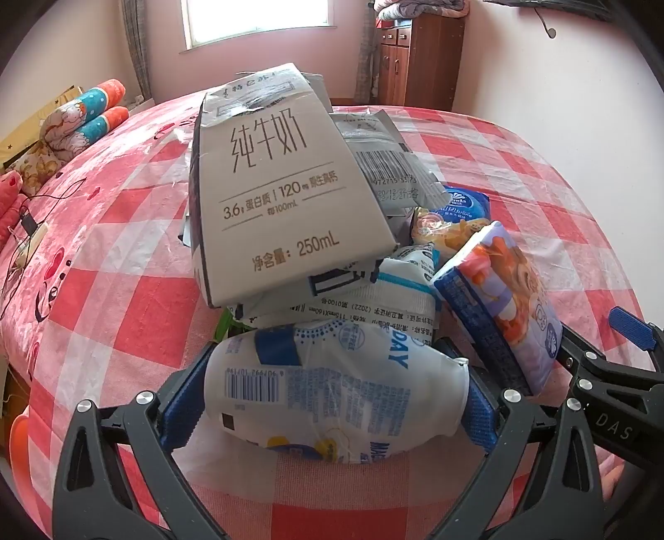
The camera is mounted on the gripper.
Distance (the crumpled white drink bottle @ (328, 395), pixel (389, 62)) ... 203 cm.
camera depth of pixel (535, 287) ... 9 cm.
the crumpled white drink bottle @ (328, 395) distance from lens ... 7 cm.
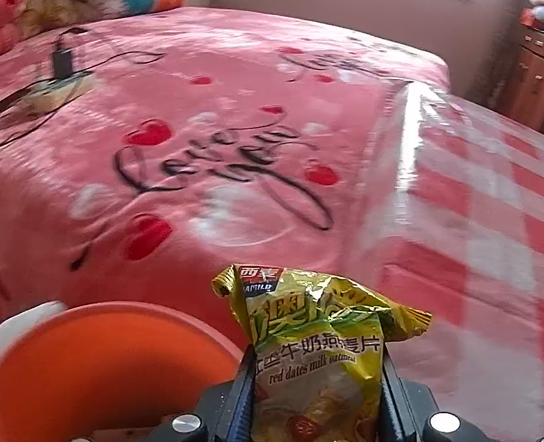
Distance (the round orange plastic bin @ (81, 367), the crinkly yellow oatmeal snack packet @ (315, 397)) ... 23 cm.
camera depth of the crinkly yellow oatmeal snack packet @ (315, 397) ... 9 cm.
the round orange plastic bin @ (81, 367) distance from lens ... 24 cm.
